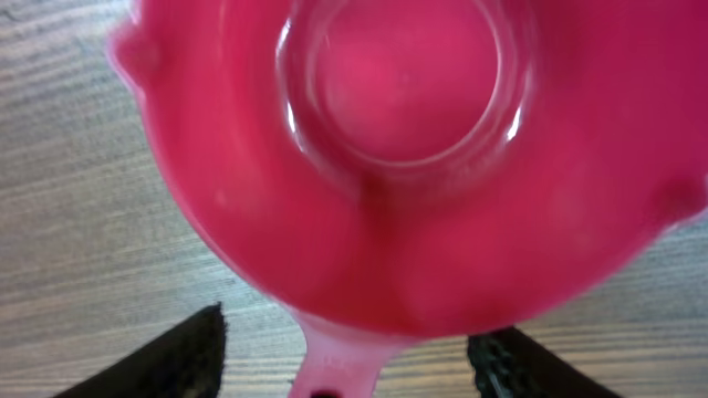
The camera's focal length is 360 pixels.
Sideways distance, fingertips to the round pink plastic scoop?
Roughly 0.023 m to the right for the round pink plastic scoop.
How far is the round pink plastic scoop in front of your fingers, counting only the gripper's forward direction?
Still 0.029 m.
